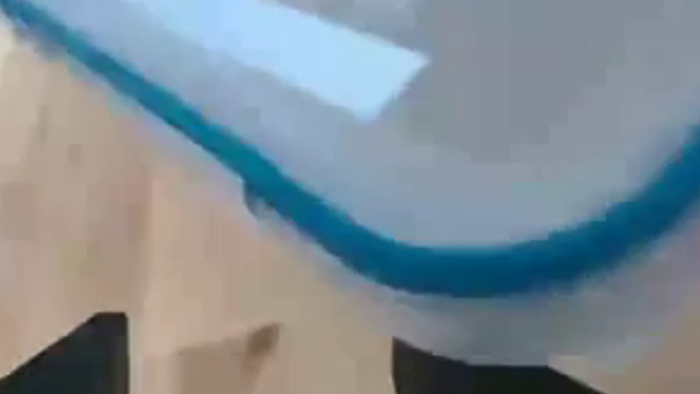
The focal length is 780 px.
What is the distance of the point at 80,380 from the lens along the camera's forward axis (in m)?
0.07

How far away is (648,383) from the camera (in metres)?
0.15

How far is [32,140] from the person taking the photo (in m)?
0.28

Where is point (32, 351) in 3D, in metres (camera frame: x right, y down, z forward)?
(-0.094, 0.046, 0.217)

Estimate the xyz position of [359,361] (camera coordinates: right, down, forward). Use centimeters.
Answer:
(0.1, 3.6, 17.1)

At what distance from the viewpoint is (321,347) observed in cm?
17.7

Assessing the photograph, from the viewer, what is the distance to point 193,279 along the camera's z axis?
0.673 feet

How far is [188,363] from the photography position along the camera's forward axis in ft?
0.62

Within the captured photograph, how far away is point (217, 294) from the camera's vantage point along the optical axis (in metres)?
0.20

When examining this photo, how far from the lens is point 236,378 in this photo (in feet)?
0.60

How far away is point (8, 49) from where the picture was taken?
331 mm

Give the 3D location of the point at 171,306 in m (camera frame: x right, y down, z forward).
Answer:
(-0.048, 0.029, 0.204)

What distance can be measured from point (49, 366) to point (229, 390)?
0.348ft
